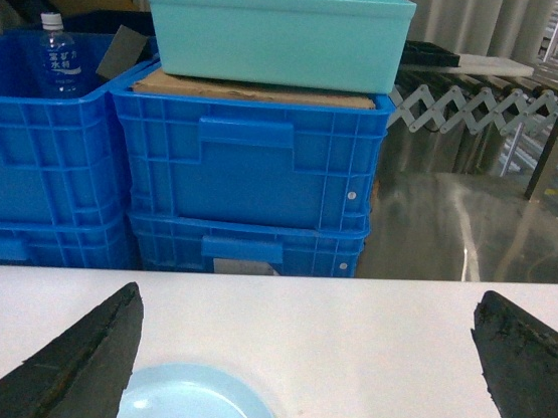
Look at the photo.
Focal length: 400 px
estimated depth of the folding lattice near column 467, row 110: 116.9cm.
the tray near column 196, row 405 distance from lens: 33.6cm.
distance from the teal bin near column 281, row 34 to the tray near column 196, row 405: 40.1cm.
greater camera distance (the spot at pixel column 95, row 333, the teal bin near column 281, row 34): The teal bin near column 281, row 34.
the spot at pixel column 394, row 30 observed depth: 45.0cm.
